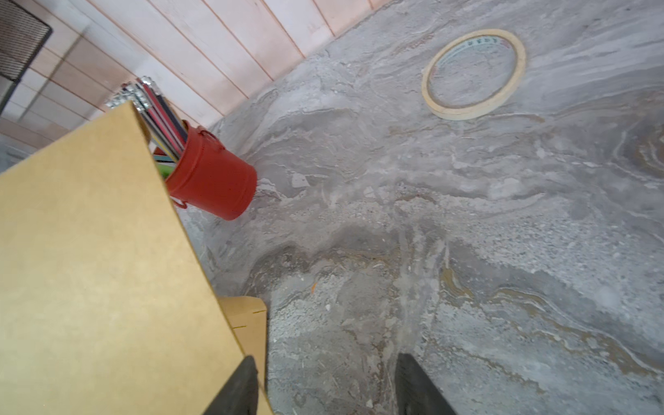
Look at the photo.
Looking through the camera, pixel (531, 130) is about 9.3 inches away.
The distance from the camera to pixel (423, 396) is 2.8 inches.
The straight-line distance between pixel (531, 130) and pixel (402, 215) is 5.0 inches.
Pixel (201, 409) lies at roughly 4.4 inches from the camera.
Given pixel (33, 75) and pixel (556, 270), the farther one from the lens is pixel (33, 75).
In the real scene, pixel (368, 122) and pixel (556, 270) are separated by 9.2 inches, point to point.
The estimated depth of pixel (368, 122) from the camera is 13.6 inches.
